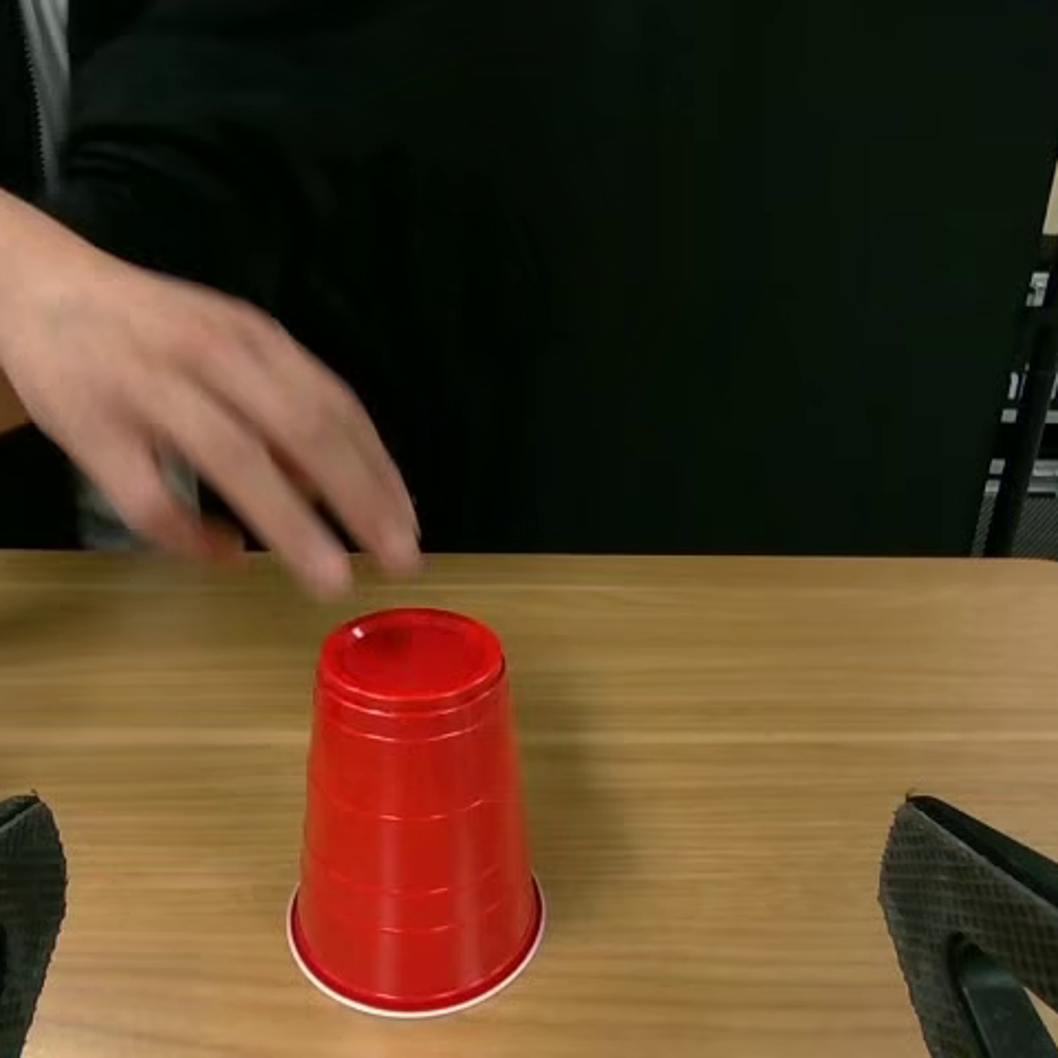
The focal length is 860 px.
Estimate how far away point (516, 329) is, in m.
0.73
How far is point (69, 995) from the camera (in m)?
0.29
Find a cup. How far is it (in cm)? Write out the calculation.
Position in the image: (417, 913)
Opposite edges: (404, 1017), (451, 614)
Size in pixels = √((451 − 404)² + (1017 − 614)²) = 406 px
True size ≈ 13.8 cm
Distance = focal length × true size ÷ size in pixels = 860 × 13.8 ÷ 406 = 29.2 cm
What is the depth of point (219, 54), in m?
0.57
